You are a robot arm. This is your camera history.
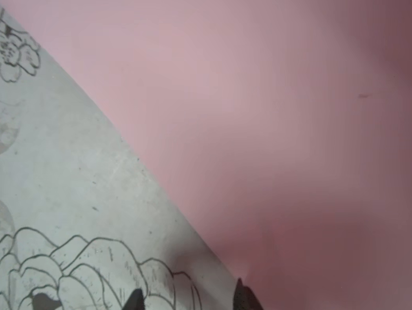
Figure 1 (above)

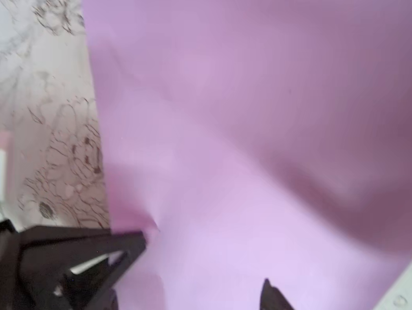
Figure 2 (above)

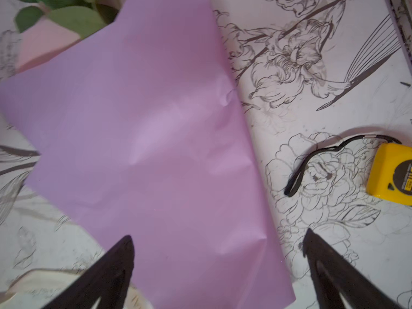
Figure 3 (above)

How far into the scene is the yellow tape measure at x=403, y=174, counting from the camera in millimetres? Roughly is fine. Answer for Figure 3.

189

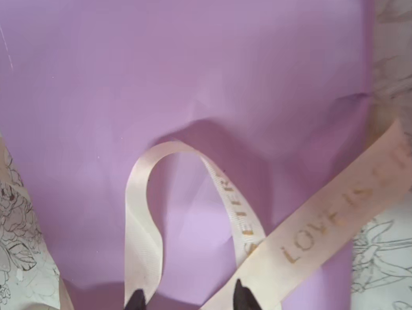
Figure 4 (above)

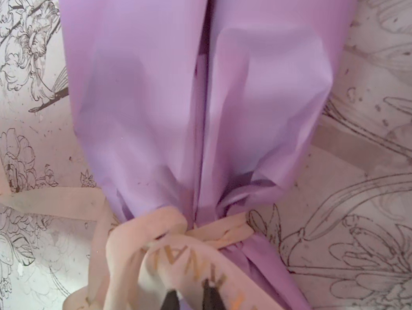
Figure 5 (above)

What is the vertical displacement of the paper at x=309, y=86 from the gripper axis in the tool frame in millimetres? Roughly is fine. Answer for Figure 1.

up 66

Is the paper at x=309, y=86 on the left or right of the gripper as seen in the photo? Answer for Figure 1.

right

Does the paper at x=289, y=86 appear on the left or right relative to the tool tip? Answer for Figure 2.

right

